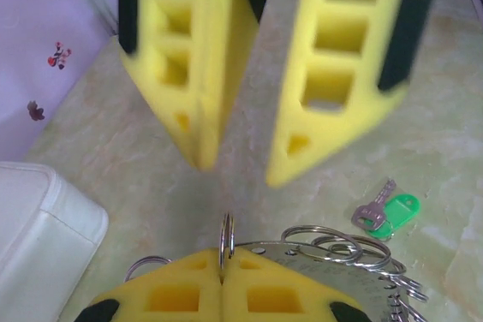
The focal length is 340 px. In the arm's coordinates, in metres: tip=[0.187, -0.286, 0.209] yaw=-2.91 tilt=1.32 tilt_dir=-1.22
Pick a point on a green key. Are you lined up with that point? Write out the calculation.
Green key: at (389, 212)
Going straight down, the gripper lands: below the image
Gap right in the image ~ 0.061 m
Gap up in the image ~ 0.108 m
Image right, in the arm's axes = (cos(yaw), sin(yaw)) = (cos(-2.91), sin(-2.91)) = (-0.973, -0.230)
Image up, in the arm's axes = (-sin(yaw), cos(yaw)) = (0.230, -0.973)
Move = gap right * image right + gap up * image up = 0.061 * (-0.973, -0.230) + 0.108 * (0.230, -0.973) = (-0.035, -0.119) m
New position = tip + move = (0.187, -0.286) + (-0.035, -0.119) = (0.152, -0.405) m
Length of the move = sqrt((-0.035)**2 + (-0.119)**2) = 0.124 m
Lined up (within 0.02 m)? 0.124 >= 0.02, so no
